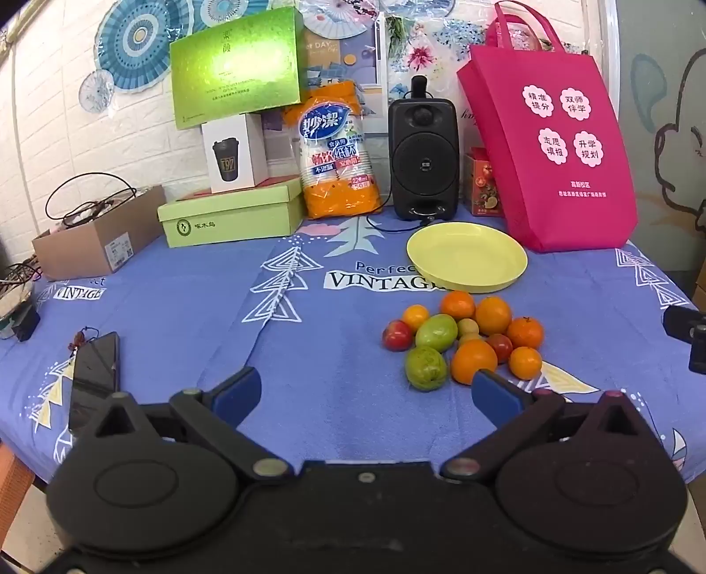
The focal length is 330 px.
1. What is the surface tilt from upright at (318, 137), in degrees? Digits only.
8
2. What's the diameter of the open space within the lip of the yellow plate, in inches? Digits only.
6.8
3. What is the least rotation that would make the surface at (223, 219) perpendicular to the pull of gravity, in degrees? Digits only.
84
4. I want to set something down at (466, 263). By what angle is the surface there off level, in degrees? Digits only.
1
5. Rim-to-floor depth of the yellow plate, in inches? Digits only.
0.7
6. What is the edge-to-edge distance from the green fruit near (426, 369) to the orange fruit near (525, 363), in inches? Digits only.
2.4
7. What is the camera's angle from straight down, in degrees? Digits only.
56
